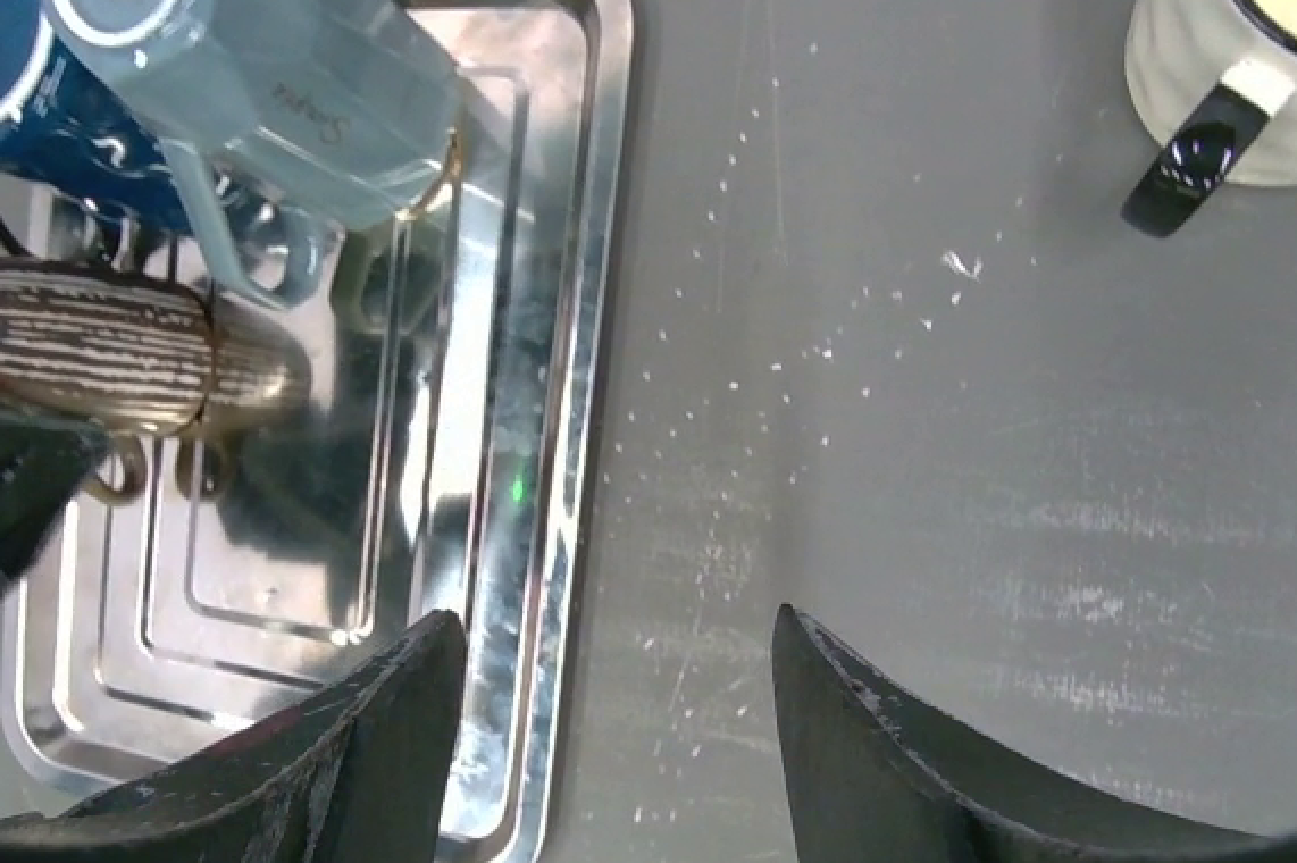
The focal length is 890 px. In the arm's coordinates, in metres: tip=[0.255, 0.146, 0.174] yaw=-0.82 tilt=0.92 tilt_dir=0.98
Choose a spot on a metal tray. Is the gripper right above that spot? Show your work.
Metal tray: pixel (173, 616)
Where the gripper would land: (760, 575)
Gap right in the image ≈ -0.246 m
Gap up in the image ≈ -0.023 m
Image right, in the arm's axes = (cos(yaw), sin(yaw)) = (cos(-0.82), sin(-0.82)) = (0.682, -0.731)
Image up, in the arm's axes = (-sin(yaw), cos(yaw)) = (0.731, 0.682)
Move = gap right × image right + gap up × image up = -0.246 × (0.682, -0.731) + (-0.023) × (0.731, 0.682) = (-0.185, 0.164) m
Target = tip + move = (0.255, 0.146) + (-0.185, 0.164) = (0.070, 0.310) m
Distance to move = √((-0.185)² + 0.164²) = 0.247 m
Lined up (within 0.02 m)? 0.247 ≥ 0.02, so no
